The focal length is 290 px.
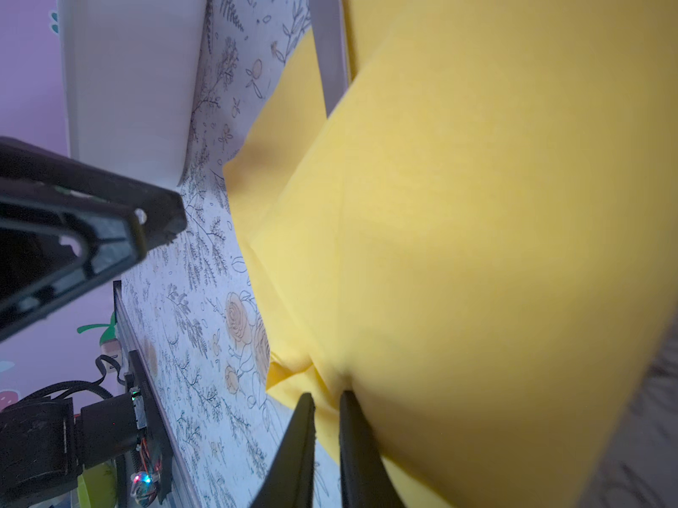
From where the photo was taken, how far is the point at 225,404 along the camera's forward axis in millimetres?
183

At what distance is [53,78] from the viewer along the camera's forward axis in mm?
429

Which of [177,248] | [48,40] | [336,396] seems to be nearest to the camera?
[336,396]

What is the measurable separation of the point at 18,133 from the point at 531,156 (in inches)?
26.32

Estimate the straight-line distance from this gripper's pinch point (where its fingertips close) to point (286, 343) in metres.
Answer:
0.04

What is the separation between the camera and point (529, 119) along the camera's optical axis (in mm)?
52

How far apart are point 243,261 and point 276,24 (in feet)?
0.34

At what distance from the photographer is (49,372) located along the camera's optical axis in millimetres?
523

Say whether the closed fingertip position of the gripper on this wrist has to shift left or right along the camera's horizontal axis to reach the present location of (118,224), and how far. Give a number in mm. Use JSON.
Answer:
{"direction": "left", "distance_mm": 58}

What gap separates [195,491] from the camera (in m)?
0.24

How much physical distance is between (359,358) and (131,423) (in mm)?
382

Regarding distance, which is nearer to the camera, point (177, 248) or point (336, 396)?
point (336, 396)

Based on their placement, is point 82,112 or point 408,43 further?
point 82,112

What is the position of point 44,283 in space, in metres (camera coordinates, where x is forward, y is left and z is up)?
(0.078, 0.084, -0.008)

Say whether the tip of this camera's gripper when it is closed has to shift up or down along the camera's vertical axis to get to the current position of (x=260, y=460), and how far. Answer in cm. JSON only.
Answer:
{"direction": "down", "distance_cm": 5.5}

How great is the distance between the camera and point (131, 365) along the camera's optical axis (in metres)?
0.40

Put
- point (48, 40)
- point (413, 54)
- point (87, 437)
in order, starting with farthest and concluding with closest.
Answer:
point (48, 40), point (87, 437), point (413, 54)

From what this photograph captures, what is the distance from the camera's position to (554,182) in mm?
52

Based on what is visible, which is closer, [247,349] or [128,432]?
[247,349]

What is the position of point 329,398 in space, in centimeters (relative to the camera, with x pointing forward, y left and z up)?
(10.1, 0.4, -4.7)

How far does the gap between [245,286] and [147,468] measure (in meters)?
0.31

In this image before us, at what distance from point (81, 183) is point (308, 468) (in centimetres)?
12.0

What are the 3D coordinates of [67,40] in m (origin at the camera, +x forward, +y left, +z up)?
(0.127, 0.129, 0.095)

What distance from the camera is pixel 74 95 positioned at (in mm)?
139

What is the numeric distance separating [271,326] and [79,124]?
0.484ft

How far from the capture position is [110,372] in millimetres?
427

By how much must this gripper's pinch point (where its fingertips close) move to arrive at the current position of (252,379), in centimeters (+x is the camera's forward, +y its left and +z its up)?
(5.8, 4.2, -1.5)
